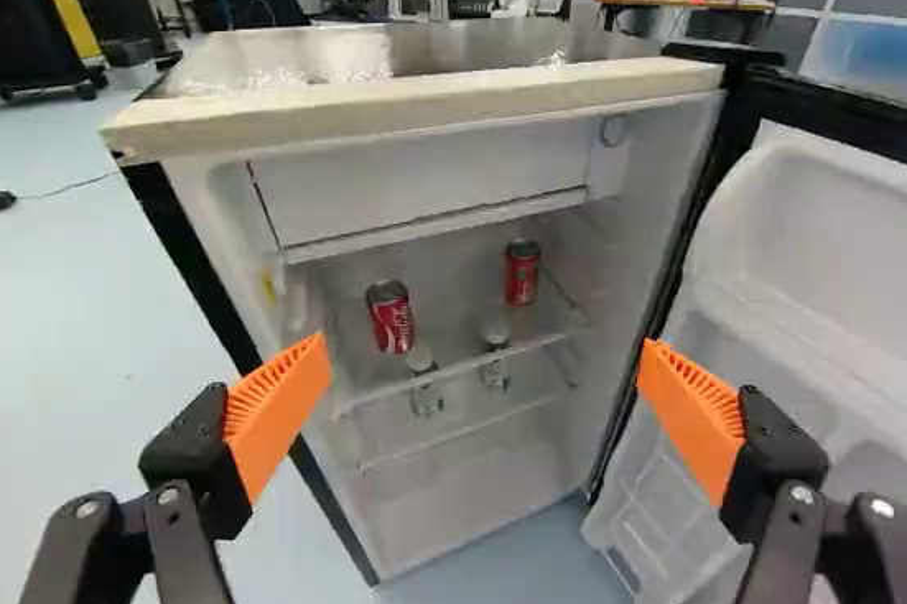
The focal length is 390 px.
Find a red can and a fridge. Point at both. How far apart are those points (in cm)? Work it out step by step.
Red can: pixel (387, 316), depth ~ 54.0 cm
Fridge: pixel (441, 522), depth ~ 74.8 cm
Offset in the image plane ~ 42.7 cm
Depth offset = 74.8 - 54.0 = 20.8 cm
Straight-line distance = sqrt(offset in the image plane**2 + depth offset**2) = sqrt(42.7**2 + 20.8**2) = 47.5 cm
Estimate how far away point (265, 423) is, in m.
0.128
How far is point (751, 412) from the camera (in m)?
0.121
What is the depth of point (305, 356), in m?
0.157
